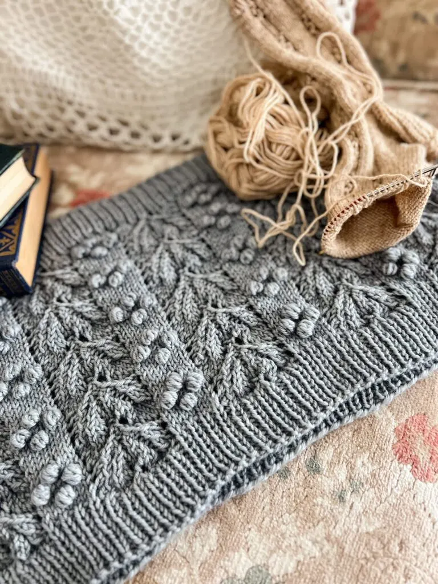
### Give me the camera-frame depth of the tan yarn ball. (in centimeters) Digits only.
51.1

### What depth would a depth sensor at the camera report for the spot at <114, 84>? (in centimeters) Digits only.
57.3

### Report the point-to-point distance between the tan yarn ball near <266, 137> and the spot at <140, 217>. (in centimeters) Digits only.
11.9

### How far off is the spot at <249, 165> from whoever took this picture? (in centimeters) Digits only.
51.7

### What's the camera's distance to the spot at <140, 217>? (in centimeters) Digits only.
53.9

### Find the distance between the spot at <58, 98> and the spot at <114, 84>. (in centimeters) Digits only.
5.2

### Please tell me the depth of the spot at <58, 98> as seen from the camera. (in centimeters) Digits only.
58.0

